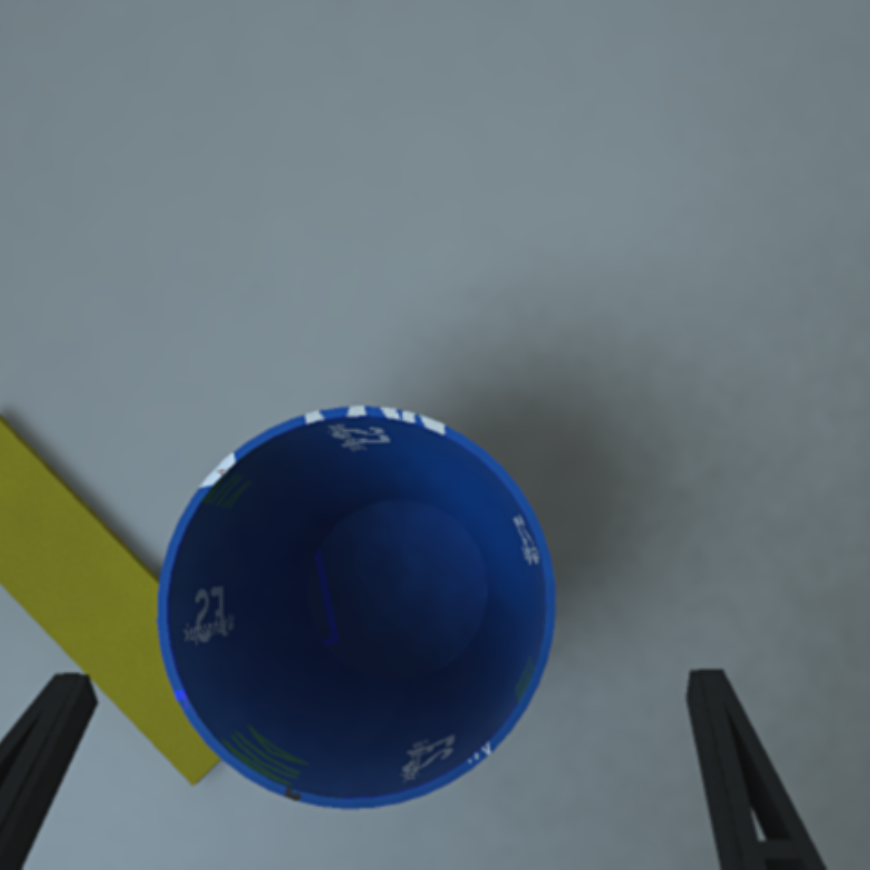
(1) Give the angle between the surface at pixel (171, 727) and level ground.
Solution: 0 deg
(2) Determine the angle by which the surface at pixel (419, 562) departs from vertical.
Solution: 90 deg
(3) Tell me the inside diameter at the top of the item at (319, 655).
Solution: 2.4 inches
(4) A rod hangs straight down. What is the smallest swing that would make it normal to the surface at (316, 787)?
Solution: 88 deg
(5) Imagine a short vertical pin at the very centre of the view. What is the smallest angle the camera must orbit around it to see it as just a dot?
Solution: 8 deg
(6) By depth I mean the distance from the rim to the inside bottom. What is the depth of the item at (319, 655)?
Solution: 2.4 inches
